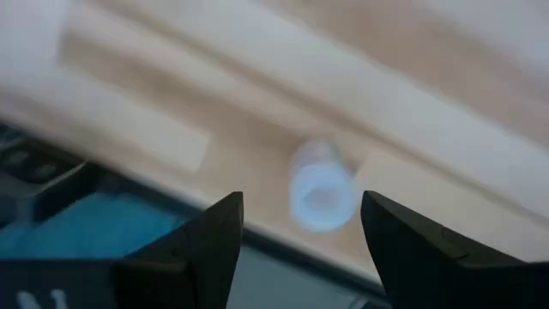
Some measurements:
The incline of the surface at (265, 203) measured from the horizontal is 0°.
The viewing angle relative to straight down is 22°.
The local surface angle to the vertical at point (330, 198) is 77°.
